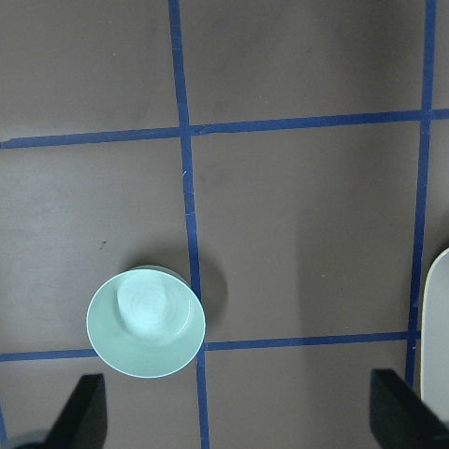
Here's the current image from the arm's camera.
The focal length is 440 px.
Would moving the gripper 60 centimeters in its pointing direction leave it still before the mint-green bowl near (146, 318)? True or false?
=> false
In order to align with the mint-green bowl, should the arm translate left or right?
=> Looks like left.
